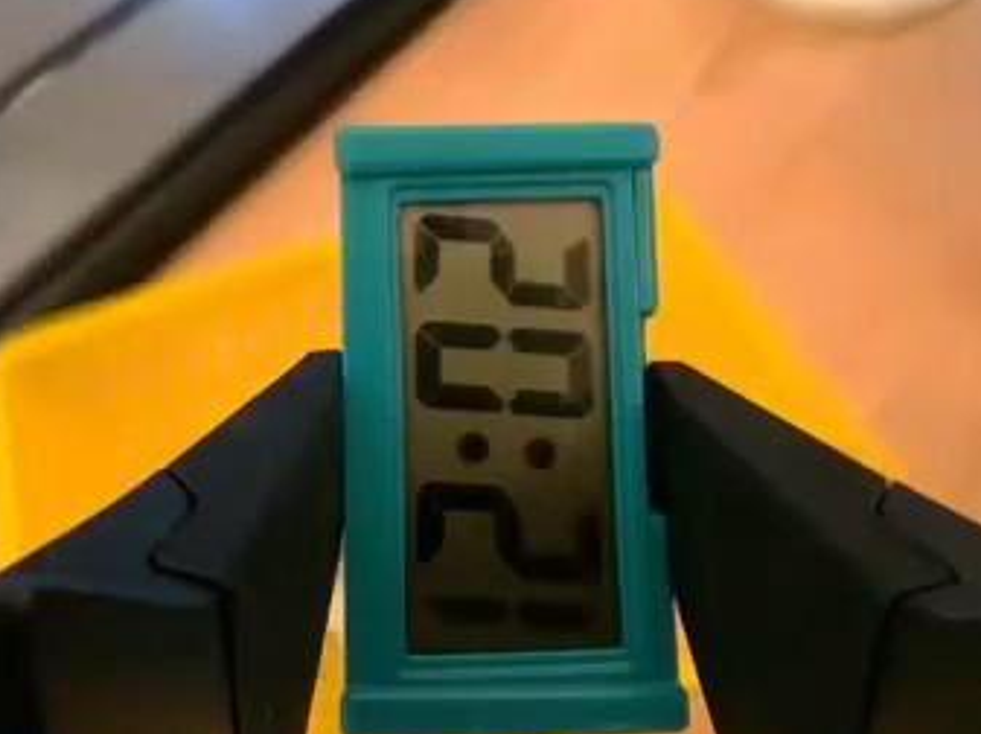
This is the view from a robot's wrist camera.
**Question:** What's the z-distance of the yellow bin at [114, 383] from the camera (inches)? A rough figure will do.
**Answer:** Approximately 8 in

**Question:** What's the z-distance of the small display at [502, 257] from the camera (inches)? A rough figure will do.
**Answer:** Approximately 4 in

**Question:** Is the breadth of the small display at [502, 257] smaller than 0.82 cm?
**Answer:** Nope

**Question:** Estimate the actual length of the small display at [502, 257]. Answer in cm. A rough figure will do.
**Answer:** Approximately 4 cm

